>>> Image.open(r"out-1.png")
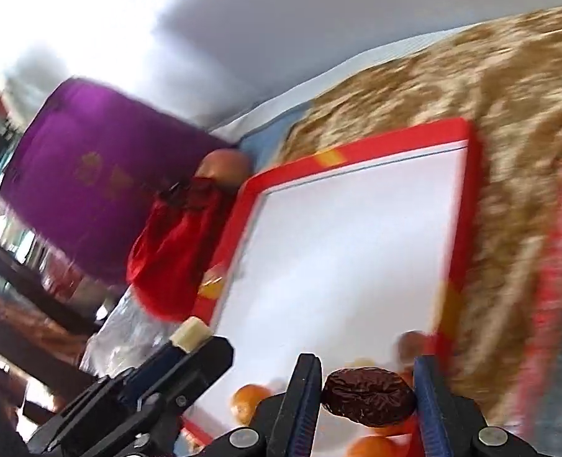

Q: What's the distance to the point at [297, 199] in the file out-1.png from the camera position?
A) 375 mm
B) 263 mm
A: A) 375 mm
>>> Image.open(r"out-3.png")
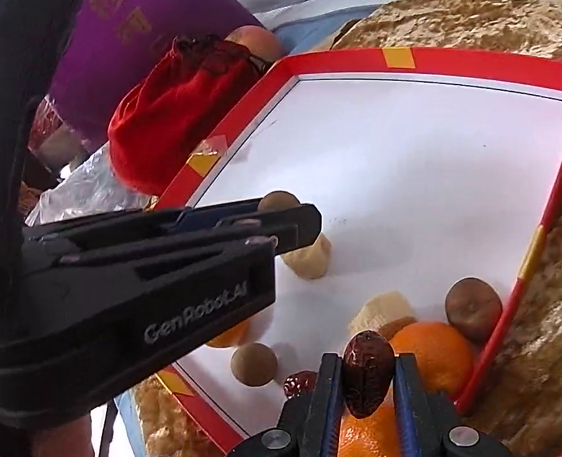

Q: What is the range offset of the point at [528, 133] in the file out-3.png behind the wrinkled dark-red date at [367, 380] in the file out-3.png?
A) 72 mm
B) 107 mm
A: A) 72 mm
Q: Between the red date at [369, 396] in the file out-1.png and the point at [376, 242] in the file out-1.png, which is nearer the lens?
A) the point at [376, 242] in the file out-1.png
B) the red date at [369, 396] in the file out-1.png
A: B) the red date at [369, 396] in the file out-1.png
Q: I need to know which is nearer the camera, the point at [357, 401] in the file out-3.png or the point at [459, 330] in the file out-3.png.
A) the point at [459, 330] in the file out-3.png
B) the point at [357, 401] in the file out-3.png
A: B) the point at [357, 401] in the file out-3.png
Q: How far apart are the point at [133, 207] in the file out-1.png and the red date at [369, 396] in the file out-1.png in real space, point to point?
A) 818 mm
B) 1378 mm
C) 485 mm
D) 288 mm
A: C) 485 mm
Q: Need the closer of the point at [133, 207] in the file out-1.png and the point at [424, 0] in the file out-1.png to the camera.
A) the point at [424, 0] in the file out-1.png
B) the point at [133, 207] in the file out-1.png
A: A) the point at [424, 0] in the file out-1.png
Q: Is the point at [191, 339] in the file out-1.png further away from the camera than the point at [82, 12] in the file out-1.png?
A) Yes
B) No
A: B) No
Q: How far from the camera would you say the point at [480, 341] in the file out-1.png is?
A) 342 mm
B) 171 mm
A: B) 171 mm
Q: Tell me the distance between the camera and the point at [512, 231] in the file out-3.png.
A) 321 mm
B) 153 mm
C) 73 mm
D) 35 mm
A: B) 153 mm
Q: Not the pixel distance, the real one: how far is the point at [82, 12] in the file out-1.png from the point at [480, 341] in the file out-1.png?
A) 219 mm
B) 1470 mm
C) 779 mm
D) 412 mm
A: C) 779 mm
